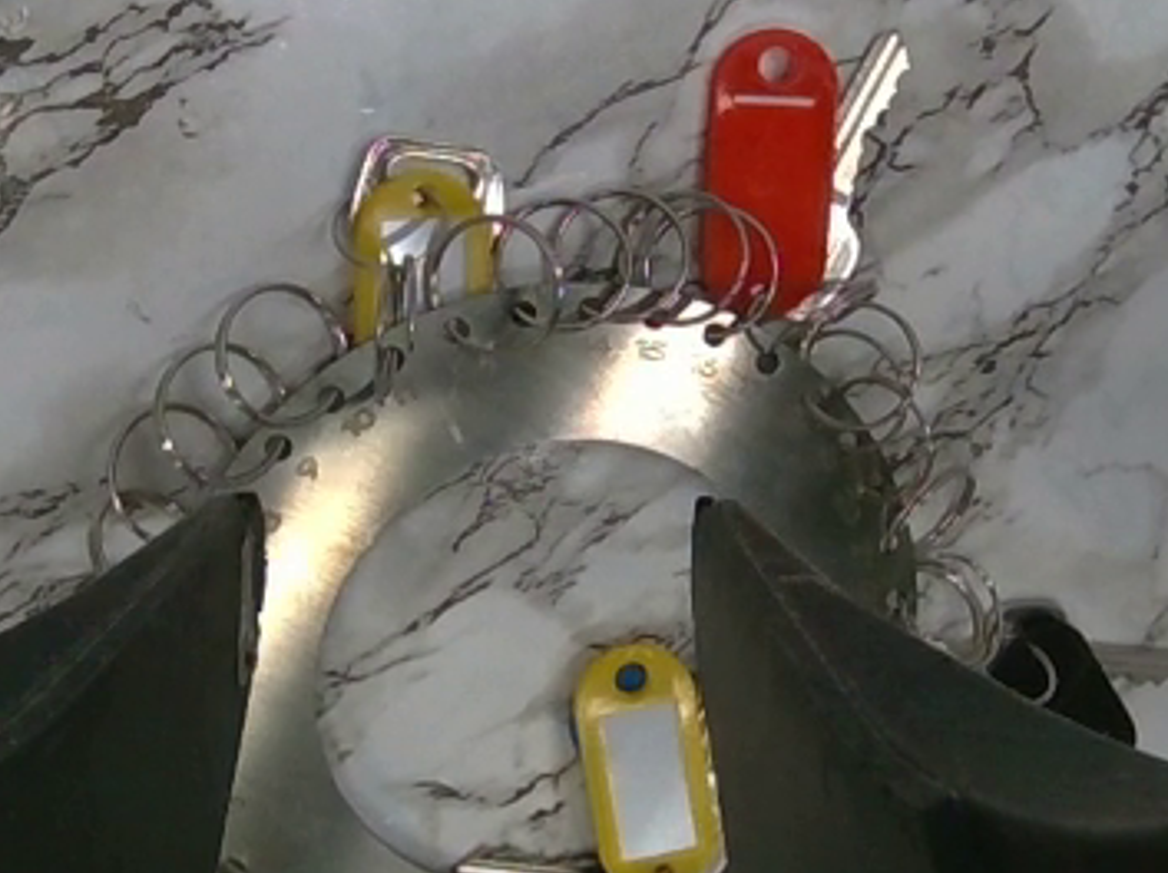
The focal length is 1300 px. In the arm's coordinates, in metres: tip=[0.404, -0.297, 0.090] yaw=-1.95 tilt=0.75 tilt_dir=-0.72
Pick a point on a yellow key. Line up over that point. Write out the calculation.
Yellow key: at (411, 196)
Spot straight below the gripper: (368, 413)
Gap right in the picture ≈ 0.007 m
Gap up in the picture ≈ 0.035 m
Picture right, in the arm's axes = (cos(yaw), sin(yaw)) = (cos(-1.95), sin(-1.95)) = (-0.370, -0.929)
Picture up, in the arm's axes = (-sin(yaw), cos(yaw)) = (0.929, -0.370)
Move = gap right * picture right + gap up * picture up = 0.007 * (-0.370, -0.929) + 0.035 * (0.929, -0.370) = (0.030, -0.019) m
New position = tip + move = (0.404, -0.297) + (0.030, -0.019) = (0.434, -0.316) m
Distance to move = sqrt(0.030^2 + (-0.019)^2) = 0.036 m
Lined up already (within 0.02 m)? 0.036 >= 0.02, so no
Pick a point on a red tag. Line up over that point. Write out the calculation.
Red tag: at (772, 81)
Spot straight below the gripper: (368, 413)
Gap right in the picture ≈ 0.070 m
Gap up in the picture ≈ 0.054 m
Picture right, in the arm's axes = (cos(yaw), sin(yaw)) = (cos(-1.95), sin(-1.95)) = (-0.370, -0.929)
Picture up, in the arm's axes = (-sin(yaw), cos(yaw)) = (0.929, -0.370)
Move = gap right * picture right + gap up * picture up = 0.070 * (-0.370, -0.929) + 0.054 * (0.929, -0.370) = (0.024, -0.085) m
New position = tip + move = (0.404, -0.297) + (0.024, -0.085) = (0.428, -0.382) m
Distance to move = sqrt(0.024^2 + (-0.085)^2) = 0.088 m
Lined up already (within 0.02 m)? 0.088 >= 0.02, so no
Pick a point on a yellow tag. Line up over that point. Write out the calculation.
Yellow tag: at (640, 712)
Spot straight below the gripper: (368, 413)
Gap right in the picture ≈ 0.047 m
Gap up in the picture ≈ -0.058 m
Picture right, in the arm's axes = (cos(yaw), sin(yaw)) = (cos(-1.95), sin(-1.95)) = (-0.370, -0.929)
Picture up, in the arm's axes = (-sin(yaw), cos(yaw)) = (0.929, -0.370)
Move = gap right * picture right + gap up * picture up = 0.047 * (-0.370, -0.929) + (-0.058) * (0.929, -0.370) = (-0.071, -0.022) m
New position = tip + move = (0.404, -0.297) + (-0.071, -0.022) = (0.333, -0.319) m
Distance to move = sqrt((-0.071)^2 + (-0.022)^2) = 0.074 m
Lined up already (within 0.02 m)? 0.074 >= 0.02, so no
